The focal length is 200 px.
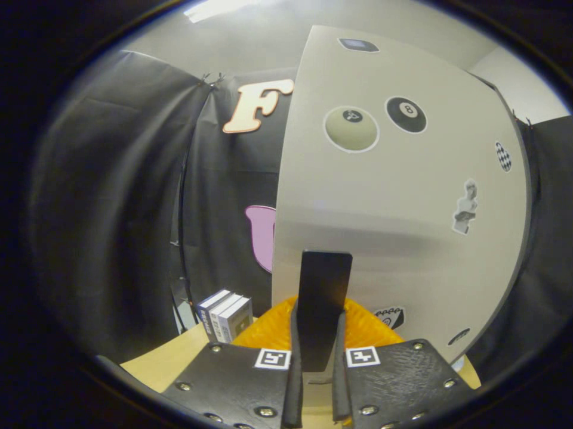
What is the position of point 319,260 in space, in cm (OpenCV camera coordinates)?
(1.9, 3.2, 11.6)

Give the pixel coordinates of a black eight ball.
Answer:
(406, 114)

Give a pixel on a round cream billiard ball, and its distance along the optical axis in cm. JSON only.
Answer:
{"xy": [351, 129], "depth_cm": 14.4}

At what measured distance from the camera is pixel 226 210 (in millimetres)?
758

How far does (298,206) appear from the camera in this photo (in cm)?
15.2

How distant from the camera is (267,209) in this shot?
2.281ft

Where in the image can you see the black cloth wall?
[111, 208]

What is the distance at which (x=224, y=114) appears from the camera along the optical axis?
0.712 metres

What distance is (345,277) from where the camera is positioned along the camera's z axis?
0.113m

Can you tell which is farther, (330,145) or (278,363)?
(330,145)

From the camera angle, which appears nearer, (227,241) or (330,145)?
(330,145)

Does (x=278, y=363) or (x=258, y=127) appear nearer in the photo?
(x=278, y=363)

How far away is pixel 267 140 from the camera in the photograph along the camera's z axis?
0.670 meters

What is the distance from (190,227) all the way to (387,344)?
879 millimetres

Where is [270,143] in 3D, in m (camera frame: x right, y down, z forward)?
(-0.067, -0.295, 0.668)

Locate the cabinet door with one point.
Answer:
(397, 226)

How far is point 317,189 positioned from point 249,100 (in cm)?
75.9

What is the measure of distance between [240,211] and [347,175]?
2.069 feet

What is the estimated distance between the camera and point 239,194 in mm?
731

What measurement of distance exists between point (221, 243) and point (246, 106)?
0.656m

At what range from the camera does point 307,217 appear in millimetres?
151
